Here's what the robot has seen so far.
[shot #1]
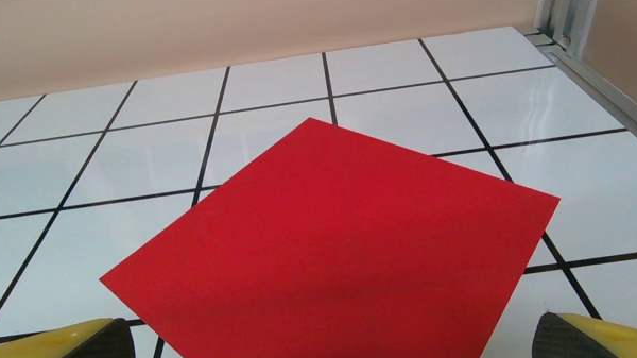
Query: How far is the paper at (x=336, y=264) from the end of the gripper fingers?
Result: approx 133mm
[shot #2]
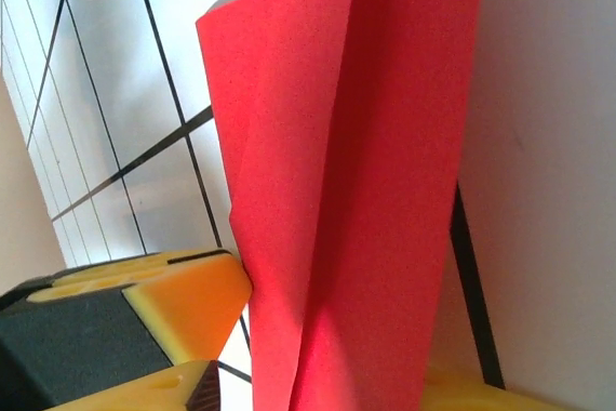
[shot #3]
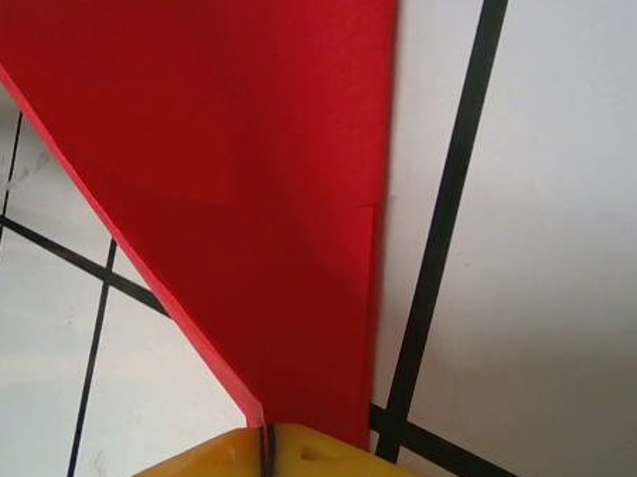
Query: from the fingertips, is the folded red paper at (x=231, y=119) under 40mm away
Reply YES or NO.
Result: NO
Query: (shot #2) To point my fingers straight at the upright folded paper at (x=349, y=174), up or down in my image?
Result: Up, in the camera frame.
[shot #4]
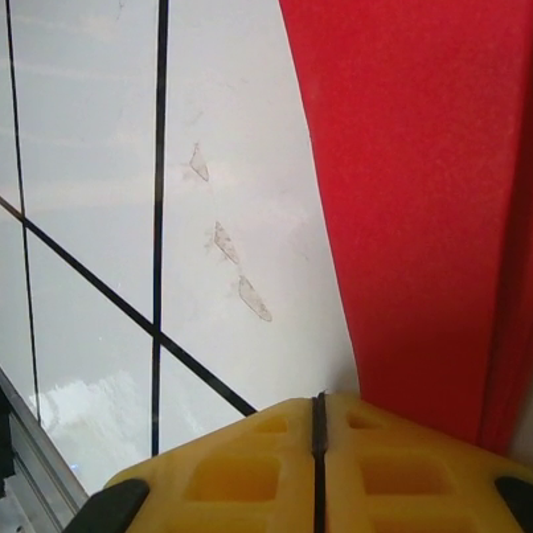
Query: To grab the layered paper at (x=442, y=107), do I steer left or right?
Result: Right, no doubt.
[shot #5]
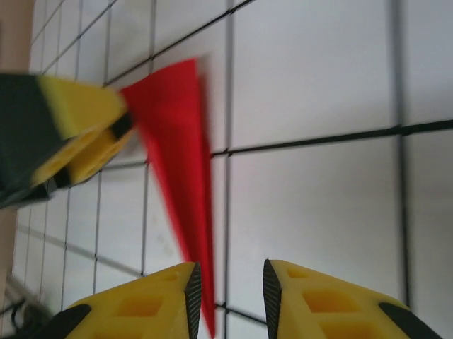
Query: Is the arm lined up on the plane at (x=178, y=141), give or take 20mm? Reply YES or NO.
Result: NO
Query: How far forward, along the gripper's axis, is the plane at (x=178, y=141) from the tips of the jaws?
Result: Around 128mm forward.
